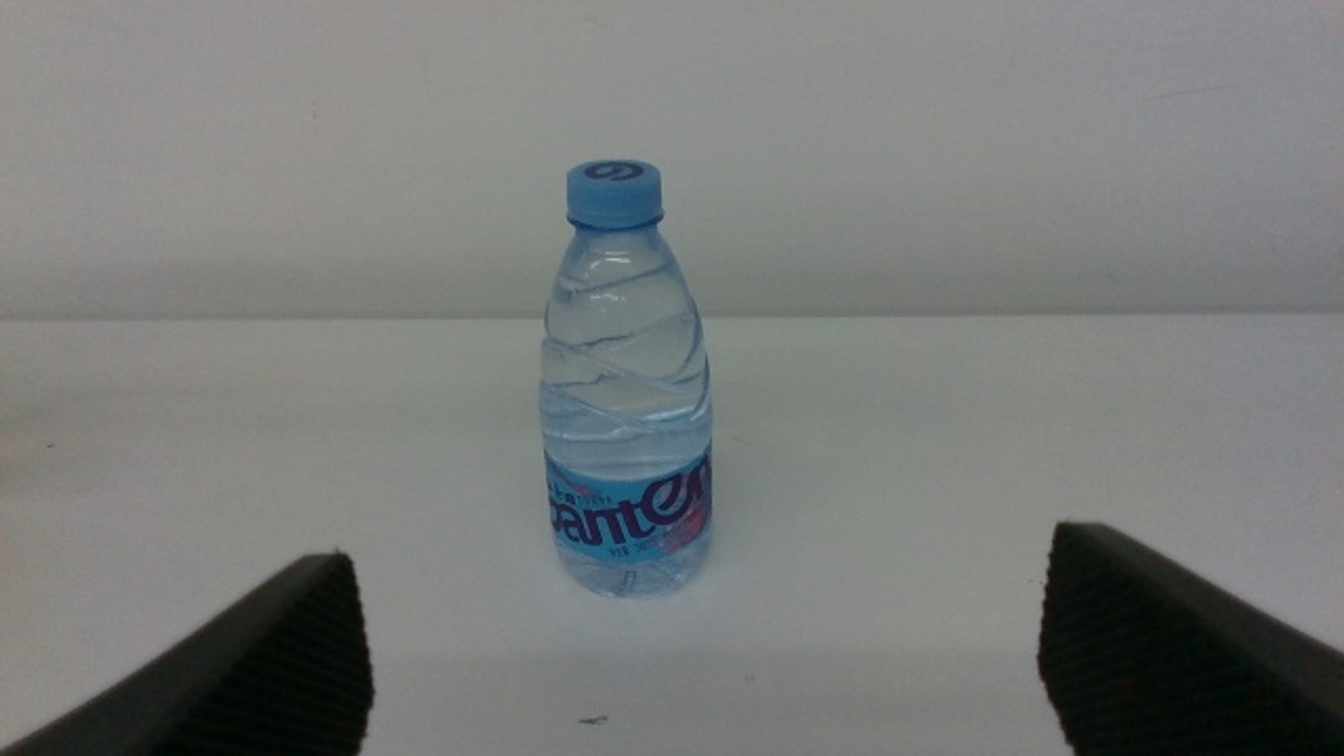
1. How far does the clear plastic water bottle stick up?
I'd say 16.6 cm.
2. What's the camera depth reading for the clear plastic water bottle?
About 31.3 cm.
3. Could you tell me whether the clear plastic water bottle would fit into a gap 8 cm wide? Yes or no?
Yes
